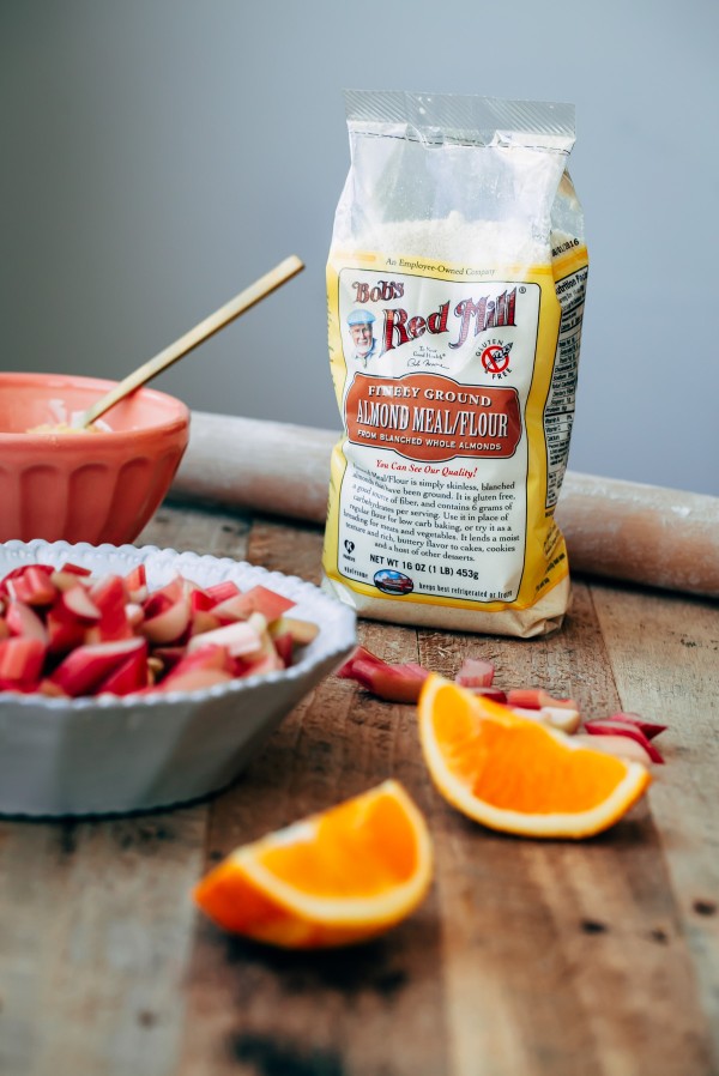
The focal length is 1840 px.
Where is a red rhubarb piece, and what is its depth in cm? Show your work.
Location: (94, 664)
Edge pixels: (55, 683), (143, 639)
Size in the image = √((143 − 55)² + (683 − 639)²) = 98 px
True size ≈ 3.3 cm
Distance = focal length × true size ÷ size in the image = 1840 × 3.3 ÷ 98 = 62.0 cm
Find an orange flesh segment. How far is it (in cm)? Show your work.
Location: (518, 755)
Edge pixels: (434, 729), (609, 793)
Size in the image = √((609 − 434)² + (793 − 729)²) = 186 px
True size ≈ 6.5 cm
Distance = focal length × true size ÷ size in the image = 1840 × 6.5 ÷ 186 = 64.3 cm
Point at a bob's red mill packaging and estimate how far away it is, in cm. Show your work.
Location: (453, 360)
Edge pixels: (448, 623), (458, 96)
Size in the image = √((458 − 448)² + (623 − 96)²) = 527 px
True size ≈ 23.9 cm
Distance = focal length × true size ÷ size in the image = 1840 × 23.9 ÷ 527 = 83.4 cm
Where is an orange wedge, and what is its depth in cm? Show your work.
Location: (326, 875)
Edge pixels: (209, 916), (429, 839)
Size in the image = √((429 − 209)² + (916 − 839)²) = 233 px
True size ≈ 7.0 cm
Distance = focal length × true size ÷ size in the image = 1840 × 7.0 ÷ 233 = 55.3 cm
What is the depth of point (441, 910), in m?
0.593
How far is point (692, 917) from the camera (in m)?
0.603
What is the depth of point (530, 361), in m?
0.821
